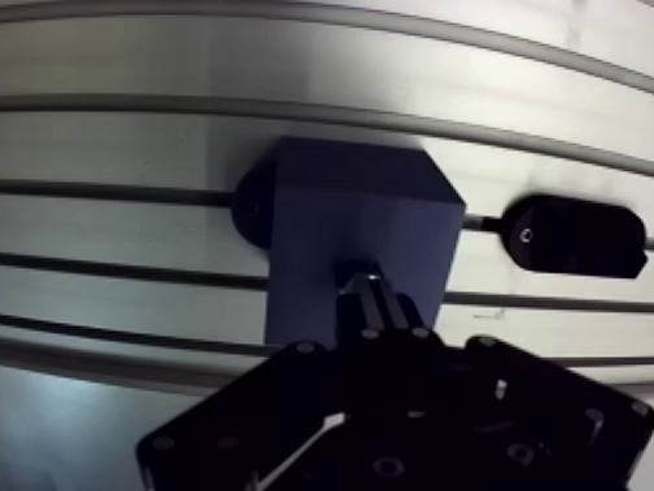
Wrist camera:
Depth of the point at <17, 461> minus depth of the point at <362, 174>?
by 13.7 cm
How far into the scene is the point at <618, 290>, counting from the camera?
It's roughly 30.3 cm from the lens.
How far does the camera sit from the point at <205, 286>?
28.3 cm, roughly.
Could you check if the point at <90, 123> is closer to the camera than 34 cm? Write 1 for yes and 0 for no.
1
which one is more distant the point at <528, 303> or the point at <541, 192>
The more distant is the point at <528, 303>.
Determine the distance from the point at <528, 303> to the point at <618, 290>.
I get 7.1 cm.
